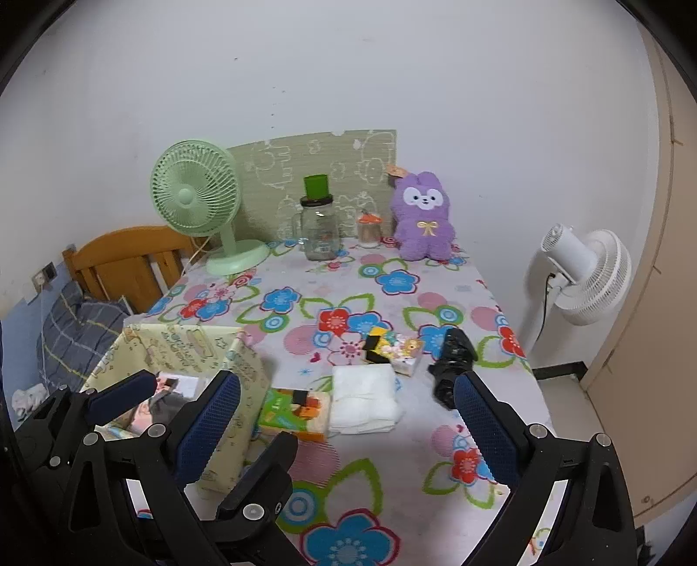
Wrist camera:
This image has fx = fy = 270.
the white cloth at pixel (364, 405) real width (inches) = 2.7
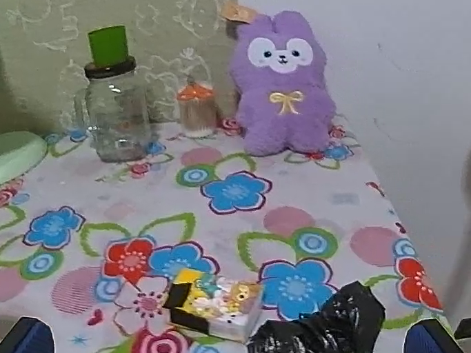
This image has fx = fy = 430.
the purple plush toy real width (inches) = 4.7
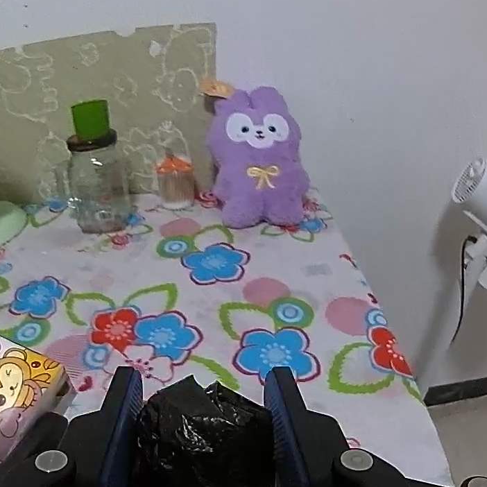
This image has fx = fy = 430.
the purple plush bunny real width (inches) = 4.7
